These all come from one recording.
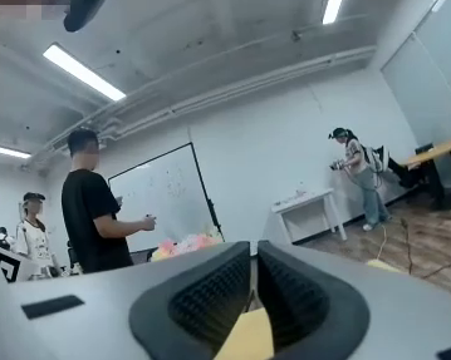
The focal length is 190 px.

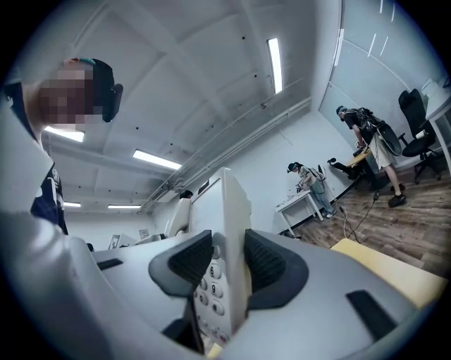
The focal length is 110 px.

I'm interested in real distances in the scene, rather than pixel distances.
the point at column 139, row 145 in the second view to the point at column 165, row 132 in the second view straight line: 0.87 m.
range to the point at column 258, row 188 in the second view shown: 3.18 m.
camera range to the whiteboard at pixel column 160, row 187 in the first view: 1.95 m.
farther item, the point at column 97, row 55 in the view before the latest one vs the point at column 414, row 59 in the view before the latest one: The point at column 97, row 55 in the view before the latest one.
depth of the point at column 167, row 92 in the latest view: 1.82 m.
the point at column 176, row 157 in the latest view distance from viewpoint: 3.68 m.
